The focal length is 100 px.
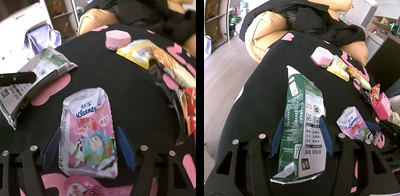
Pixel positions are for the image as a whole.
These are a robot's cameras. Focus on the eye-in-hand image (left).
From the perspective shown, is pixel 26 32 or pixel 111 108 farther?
pixel 26 32

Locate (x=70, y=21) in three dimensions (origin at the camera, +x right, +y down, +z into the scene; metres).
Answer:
(-0.444, -1.331, 1.392)

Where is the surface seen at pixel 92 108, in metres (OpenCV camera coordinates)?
(-0.007, 0.013, 0.131)

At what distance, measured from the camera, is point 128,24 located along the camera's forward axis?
1.311 ft

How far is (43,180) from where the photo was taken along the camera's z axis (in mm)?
86

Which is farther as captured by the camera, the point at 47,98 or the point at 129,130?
the point at 47,98

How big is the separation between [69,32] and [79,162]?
1961mm

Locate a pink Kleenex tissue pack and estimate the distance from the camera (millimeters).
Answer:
[88,134], 115 millimeters

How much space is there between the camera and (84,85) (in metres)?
0.169

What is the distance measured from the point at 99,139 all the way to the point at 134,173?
0.201 feet

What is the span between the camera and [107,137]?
0.109m

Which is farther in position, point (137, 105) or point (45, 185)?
point (137, 105)

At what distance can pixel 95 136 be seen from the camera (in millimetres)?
112

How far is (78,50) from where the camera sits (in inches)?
9.36

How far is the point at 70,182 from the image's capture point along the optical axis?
0.077 metres

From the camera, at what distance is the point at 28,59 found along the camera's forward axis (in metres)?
1.237

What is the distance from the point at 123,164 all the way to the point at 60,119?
10.1 centimetres

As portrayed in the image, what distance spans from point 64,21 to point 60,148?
1.875m
